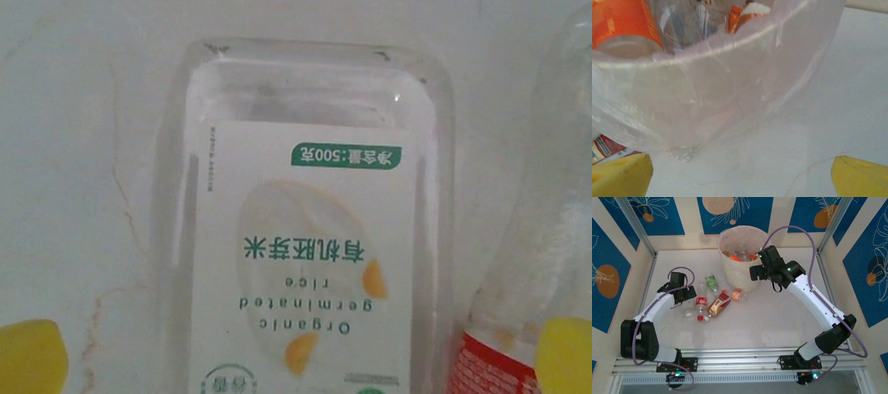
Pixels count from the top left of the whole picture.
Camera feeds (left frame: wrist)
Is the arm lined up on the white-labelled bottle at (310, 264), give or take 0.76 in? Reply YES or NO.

YES

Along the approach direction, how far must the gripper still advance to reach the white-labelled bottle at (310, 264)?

3.6 cm

